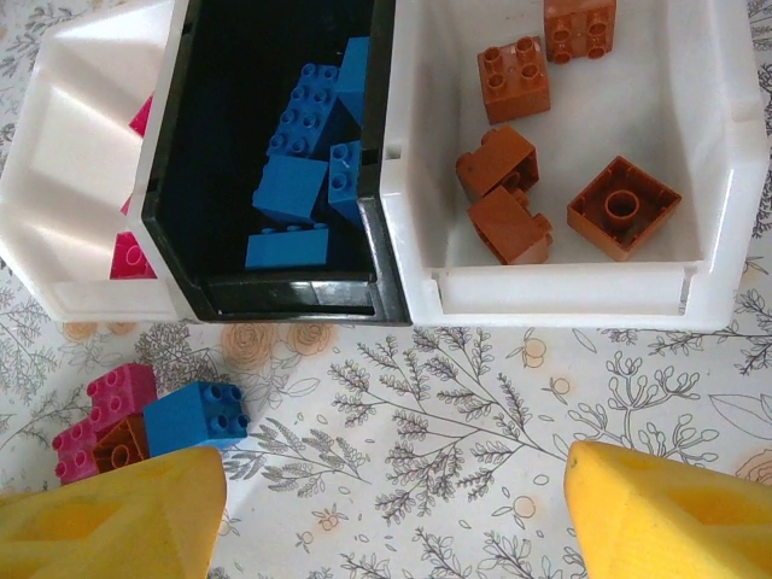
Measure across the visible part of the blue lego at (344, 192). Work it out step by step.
Physical size ~ 3.7 cm
Edges: (343, 144), (345, 219)
Size in pixels = sqrt((345 - 343)**2 + (219 - 144)**2) = 75 px
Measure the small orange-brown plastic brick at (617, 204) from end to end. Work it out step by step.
Physical size ~ 3.4 cm
Edges: (592, 181), (652, 235)
Size in pixels = sqrt((652 - 592)**2 + (235 - 181)**2) = 81 px
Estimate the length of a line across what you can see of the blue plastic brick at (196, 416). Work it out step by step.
Physical size ~ 4.9 cm
Edges: (145, 422), (241, 411)
Size in pixels = sqrt((241 - 145)**2 + (422 - 411)**2) = 97 px
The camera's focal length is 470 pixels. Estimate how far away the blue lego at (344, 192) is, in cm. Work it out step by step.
Depth = focal length * physical size / size in pixels = 470 * 3.7 / 75 = 23.2 cm
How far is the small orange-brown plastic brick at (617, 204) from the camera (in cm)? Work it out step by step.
Depth = focal length * physical size / size in pixels = 470 * 3.4 / 81 = 19.7 cm
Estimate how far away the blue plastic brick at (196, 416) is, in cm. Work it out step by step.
Depth = focal length * physical size / size in pixels = 470 * 4.9 / 97 = 23.7 cm
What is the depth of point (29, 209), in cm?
27.3
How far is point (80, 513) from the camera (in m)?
0.071
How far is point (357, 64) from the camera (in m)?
0.232
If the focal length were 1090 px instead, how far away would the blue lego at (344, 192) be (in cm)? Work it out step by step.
Depth = focal length * physical size / size in pixels = 1090 * 3.7 / 75 = 53.8 cm
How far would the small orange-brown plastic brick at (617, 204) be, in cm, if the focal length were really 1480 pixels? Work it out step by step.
Depth = focal length * physical size / size in pixels = 1480 * 3.4 / 81 = 62.1 cm
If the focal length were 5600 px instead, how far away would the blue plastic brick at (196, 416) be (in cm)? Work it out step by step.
Depth = focal length * physical size / size in pixels = 5600 * 4.9 / 97 = 282.9 cm
